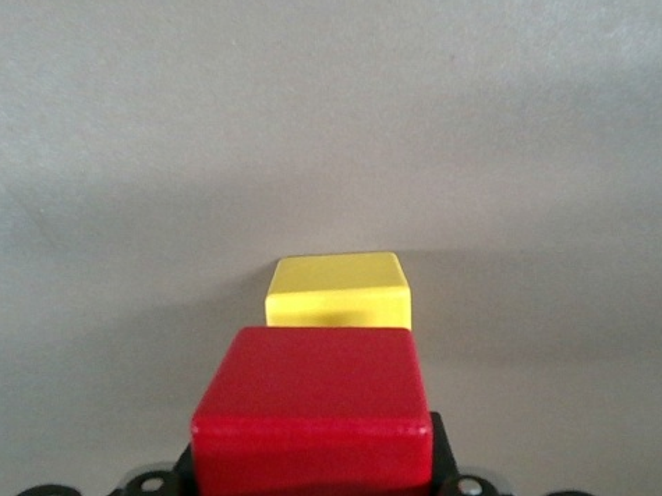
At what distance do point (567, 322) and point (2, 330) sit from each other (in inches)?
10.09

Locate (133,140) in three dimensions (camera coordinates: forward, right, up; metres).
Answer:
(0.227, -0.081, 0.044)

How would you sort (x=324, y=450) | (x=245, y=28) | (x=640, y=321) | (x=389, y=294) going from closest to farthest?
(x=324, y=450), (x=389, y=294), (x=245, y=28), (x=640, y=321)

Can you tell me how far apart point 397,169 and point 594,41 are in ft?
0.30

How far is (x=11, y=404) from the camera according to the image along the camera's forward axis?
259 mm

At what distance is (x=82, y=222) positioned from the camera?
0.774 feet

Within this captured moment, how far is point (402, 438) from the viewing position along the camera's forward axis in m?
0.11

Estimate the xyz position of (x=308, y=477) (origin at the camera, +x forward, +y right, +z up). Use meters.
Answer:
(0.113, -0.005, -0.048)

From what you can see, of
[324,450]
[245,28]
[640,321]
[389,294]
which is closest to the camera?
[324,450]

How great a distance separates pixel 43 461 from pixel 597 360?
0.881 ft

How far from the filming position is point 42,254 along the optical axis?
0.788ft

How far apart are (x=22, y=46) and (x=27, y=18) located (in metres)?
0.01

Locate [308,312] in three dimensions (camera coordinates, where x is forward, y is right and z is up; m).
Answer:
(0.187, -0.007, -0.022)

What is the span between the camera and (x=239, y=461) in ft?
0.37

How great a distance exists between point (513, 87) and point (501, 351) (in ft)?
0.38

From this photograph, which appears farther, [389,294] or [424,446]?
[389,294]

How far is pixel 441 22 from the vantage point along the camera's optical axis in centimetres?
21.1

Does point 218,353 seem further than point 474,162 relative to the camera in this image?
Yes

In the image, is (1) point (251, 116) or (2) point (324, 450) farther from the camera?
(1) point (251, 116)

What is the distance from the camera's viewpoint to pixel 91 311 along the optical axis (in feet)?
0.81

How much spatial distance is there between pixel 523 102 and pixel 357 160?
0.07m

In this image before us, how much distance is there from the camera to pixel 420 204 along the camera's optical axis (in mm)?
229

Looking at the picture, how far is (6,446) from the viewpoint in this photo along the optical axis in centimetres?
26.4
